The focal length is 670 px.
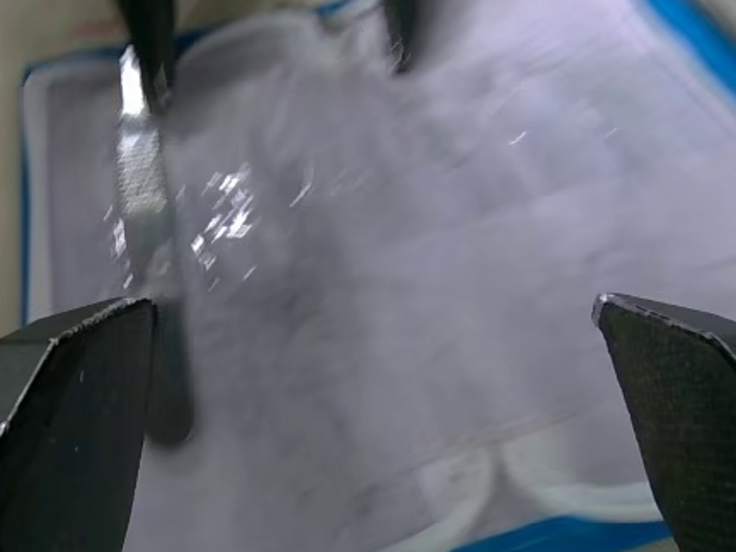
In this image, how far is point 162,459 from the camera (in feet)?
0.417

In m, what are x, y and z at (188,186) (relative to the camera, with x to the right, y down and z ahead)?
(-0.045, -0.022, 0.165)

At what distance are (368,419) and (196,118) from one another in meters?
0.097

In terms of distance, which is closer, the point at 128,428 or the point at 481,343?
the point at 128,428

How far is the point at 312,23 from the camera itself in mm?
199

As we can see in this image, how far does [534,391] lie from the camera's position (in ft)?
0.442

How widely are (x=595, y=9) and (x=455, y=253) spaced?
0.091 metres

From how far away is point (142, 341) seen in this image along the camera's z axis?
0.093m

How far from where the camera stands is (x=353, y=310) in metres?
0.145

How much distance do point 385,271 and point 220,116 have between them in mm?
67

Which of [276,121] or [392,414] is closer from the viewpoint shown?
[392,414]

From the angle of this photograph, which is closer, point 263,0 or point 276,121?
point 276,121

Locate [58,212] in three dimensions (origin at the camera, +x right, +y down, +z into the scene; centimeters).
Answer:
(-7.7, -1.6, 16.0)

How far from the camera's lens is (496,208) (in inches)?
6.28

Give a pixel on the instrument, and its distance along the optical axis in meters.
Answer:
(147, 227), 0.157 meters

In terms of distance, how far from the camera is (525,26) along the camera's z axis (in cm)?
19.2

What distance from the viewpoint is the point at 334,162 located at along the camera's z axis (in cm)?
16.9

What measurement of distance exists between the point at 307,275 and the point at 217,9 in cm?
10.0
